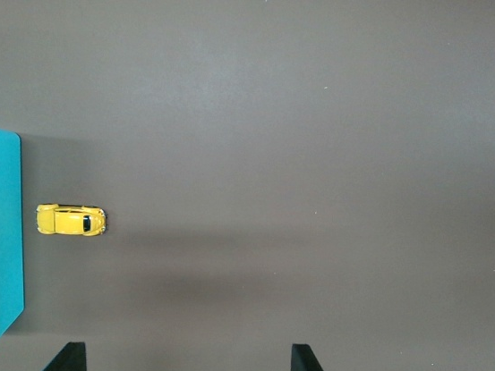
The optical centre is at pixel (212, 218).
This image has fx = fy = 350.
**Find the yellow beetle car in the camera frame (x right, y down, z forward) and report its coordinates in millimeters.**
[-216, 3, 529]

